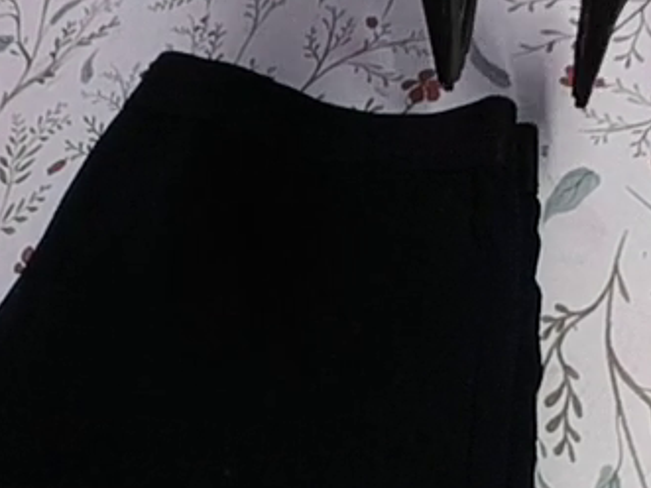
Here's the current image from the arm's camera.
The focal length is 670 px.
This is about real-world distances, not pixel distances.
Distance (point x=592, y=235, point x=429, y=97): 3in
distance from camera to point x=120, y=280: 9in
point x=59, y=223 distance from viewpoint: 9in
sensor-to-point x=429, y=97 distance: 10in
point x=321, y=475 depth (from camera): 7in
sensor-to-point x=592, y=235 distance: 8in
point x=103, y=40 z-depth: 12in
